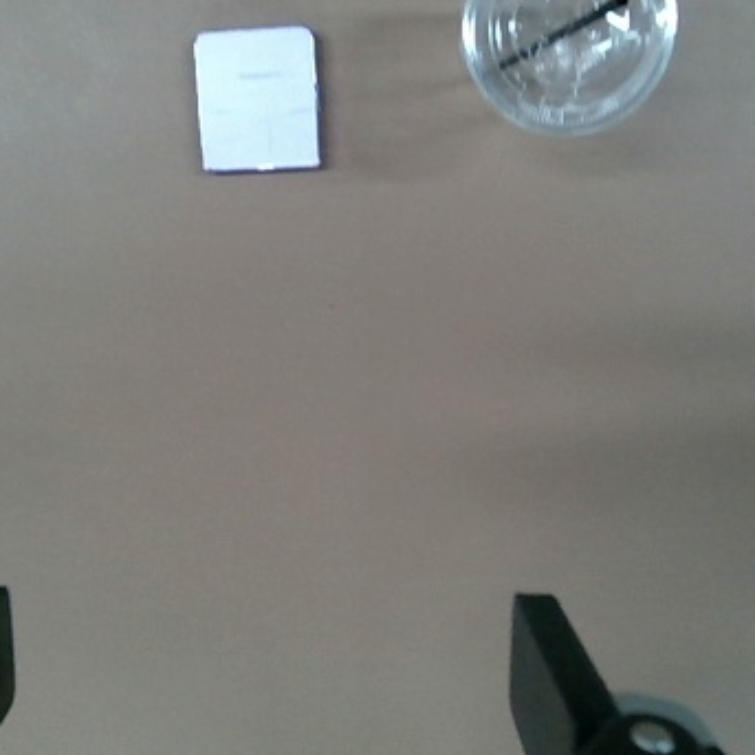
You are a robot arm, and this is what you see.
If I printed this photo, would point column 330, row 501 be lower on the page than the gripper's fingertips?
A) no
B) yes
A
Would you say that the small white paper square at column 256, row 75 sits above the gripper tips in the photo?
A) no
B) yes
B
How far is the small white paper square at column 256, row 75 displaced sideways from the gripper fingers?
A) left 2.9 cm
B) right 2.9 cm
A
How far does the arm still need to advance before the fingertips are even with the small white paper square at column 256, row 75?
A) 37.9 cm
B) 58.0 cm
A
